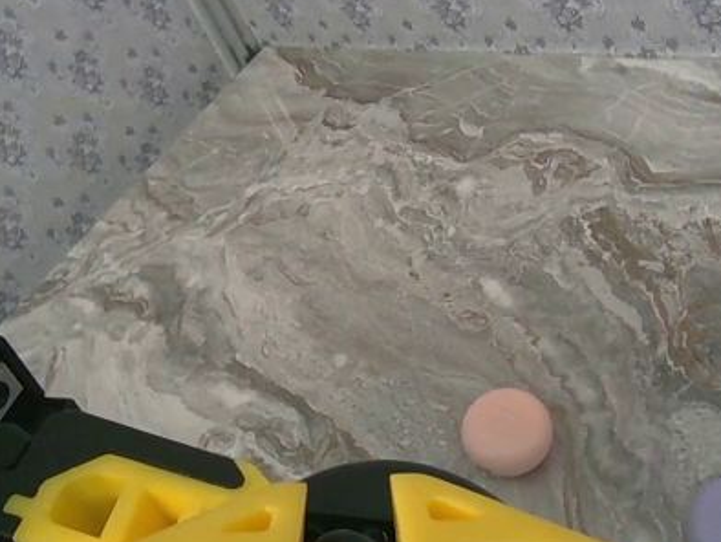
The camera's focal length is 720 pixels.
Measure the width of the pink round disc at 507,427 from the image.
4.8 cm
